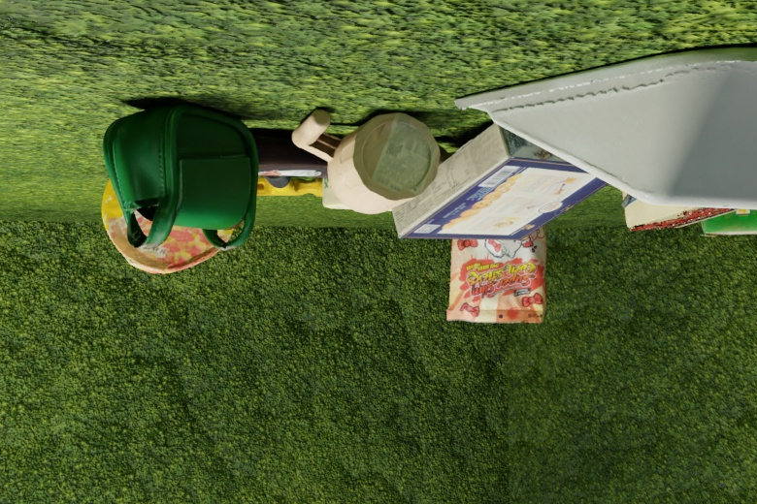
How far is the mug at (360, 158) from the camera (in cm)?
81.0
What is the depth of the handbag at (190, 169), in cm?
74.8
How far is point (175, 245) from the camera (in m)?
0.948
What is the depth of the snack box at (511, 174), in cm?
92.4
